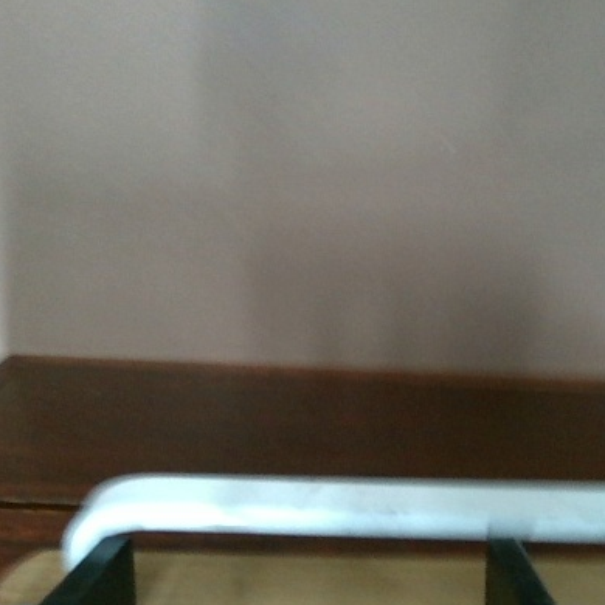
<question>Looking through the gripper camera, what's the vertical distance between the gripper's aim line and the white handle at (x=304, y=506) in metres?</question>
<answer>Up: 0.025 m</answer>
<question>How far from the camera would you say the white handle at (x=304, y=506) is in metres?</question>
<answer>0.143 m</answer>
